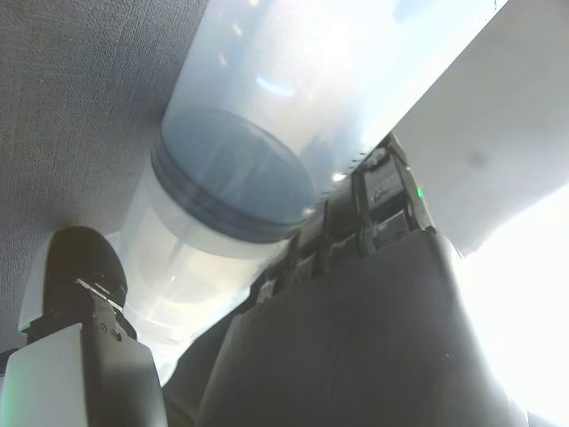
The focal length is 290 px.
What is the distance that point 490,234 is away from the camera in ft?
1.665

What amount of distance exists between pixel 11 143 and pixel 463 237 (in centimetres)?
58.6

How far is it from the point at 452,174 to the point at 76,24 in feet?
1.719

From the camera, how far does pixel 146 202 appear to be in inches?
4.24

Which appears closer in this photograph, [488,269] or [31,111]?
[31,111]

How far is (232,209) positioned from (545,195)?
0.550 metres

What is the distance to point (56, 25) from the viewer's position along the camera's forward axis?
0.223 ft

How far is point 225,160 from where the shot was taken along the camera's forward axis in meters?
0.088

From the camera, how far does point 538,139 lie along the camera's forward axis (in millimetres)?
429

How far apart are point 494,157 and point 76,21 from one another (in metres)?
0.536

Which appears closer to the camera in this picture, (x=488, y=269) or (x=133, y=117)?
(x=133, y=117)

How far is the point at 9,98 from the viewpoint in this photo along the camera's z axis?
0.235 feet

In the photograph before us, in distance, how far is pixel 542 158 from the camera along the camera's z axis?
43.7 centimetres

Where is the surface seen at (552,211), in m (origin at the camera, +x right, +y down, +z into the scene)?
(0.406, -0.017, 0.460)

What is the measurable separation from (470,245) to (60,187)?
58.4 centimetres

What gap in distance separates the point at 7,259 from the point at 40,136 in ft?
0.196

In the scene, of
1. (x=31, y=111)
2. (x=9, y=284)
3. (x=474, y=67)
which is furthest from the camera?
(x=474, y=67)

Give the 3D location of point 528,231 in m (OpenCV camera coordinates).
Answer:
(0.385, 0.017, 0.485)

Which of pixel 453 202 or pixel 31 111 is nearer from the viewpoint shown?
pixel 31 111

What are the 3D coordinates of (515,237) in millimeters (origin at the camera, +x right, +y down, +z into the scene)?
(370, 28, 496)

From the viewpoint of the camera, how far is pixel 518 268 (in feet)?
1.685

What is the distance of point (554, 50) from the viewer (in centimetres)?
38.1

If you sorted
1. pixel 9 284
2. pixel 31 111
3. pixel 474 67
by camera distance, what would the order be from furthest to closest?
pixel 474 67 > pixel 9 284 > pixel 31 111
